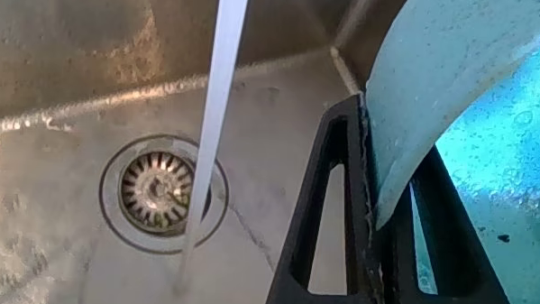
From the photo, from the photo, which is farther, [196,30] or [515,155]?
[196,30]

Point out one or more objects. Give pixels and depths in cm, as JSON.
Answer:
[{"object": "drain strainer", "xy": [163, 190], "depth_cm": 55.4}]

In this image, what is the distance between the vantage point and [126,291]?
1.666 feet

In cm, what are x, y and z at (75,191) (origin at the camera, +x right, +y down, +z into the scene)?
(-17.1, 3.5, 53.6)

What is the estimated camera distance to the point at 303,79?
24.83 inches

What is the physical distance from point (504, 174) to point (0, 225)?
0.456 meters

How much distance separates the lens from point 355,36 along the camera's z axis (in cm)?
60.0

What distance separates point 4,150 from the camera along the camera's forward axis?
1.760 ft

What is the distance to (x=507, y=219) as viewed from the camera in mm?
164

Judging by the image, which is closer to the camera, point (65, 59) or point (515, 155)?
point (515, 155)

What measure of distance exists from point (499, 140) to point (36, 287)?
0.435 meters

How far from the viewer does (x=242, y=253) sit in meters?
0.543

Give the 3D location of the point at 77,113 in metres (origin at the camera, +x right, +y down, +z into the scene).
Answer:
(-0.177, -0.036, 0.562)

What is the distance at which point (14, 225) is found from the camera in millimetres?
513

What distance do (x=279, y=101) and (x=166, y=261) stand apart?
201mm

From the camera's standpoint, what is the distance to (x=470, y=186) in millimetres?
165

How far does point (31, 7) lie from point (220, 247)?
25.3 cm

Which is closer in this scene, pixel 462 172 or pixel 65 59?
pixel 462 172
